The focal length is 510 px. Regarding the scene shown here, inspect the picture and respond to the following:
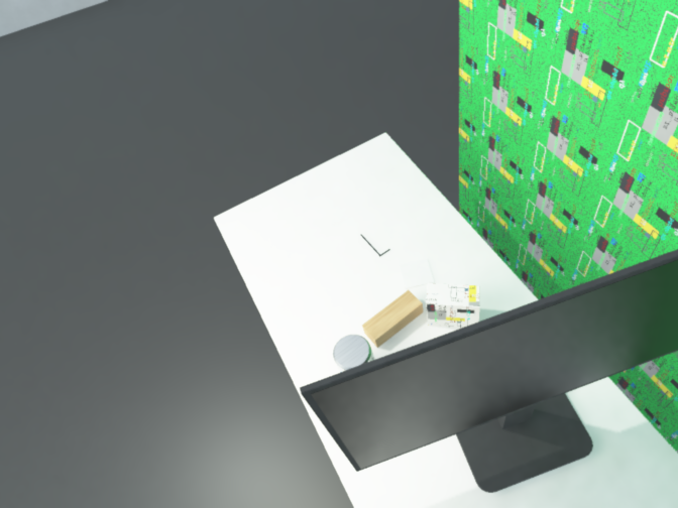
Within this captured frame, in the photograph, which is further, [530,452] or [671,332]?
[530,452]

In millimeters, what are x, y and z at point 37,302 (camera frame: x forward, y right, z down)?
(2171, -1230, 201)

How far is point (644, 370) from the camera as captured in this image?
1290mm

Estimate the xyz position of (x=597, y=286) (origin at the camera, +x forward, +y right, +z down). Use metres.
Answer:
(0.536, 0.278, 0.035)

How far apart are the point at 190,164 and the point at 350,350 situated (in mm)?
1801

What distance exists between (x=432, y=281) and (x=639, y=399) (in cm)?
75.4

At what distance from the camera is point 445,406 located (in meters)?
0.69

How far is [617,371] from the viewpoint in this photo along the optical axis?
814mm

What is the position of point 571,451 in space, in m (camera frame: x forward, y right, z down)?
(0.879, 0.409, 0.346)

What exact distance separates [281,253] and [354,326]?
0.28 m

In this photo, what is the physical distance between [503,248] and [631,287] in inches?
46.25

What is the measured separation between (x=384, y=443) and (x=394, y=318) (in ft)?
1.15

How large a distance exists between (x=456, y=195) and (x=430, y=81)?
0.76 meters

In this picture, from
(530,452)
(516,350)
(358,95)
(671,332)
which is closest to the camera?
(516,350)

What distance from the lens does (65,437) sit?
1.80 meters

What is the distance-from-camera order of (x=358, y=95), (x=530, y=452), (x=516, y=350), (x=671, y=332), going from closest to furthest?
(x=516, y=350) → (x=671, y=332) → (x=530, y=452) → (x=358, y=95)

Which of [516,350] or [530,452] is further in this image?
[530,452]

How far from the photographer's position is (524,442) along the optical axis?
90.2 cm

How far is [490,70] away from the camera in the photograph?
127.9cm

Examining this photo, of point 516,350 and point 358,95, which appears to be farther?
point 358,95

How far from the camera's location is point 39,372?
1973mm

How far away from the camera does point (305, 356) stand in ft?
3.59

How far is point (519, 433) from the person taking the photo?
913 mm
